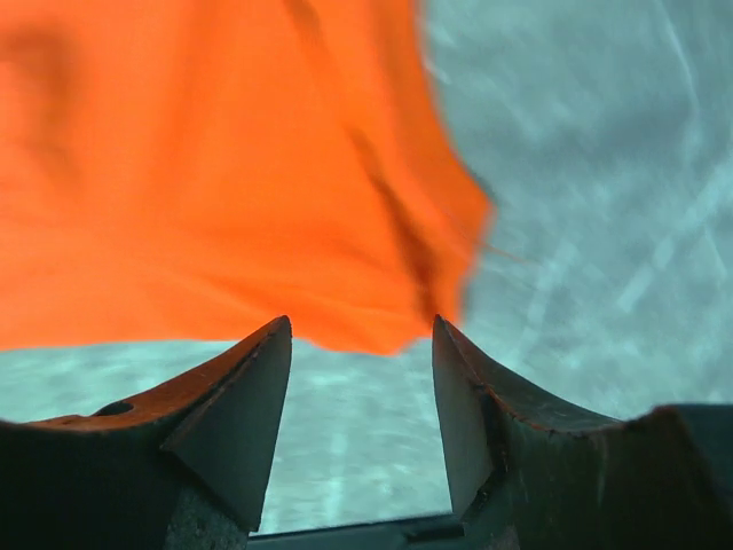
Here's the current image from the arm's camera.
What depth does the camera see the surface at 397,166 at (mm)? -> 209
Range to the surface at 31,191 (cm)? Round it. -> 24
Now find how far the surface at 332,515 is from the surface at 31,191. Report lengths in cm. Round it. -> 28
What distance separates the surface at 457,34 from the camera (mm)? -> 192
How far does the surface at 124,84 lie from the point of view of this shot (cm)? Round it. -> 21
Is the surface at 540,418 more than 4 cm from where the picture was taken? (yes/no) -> yes
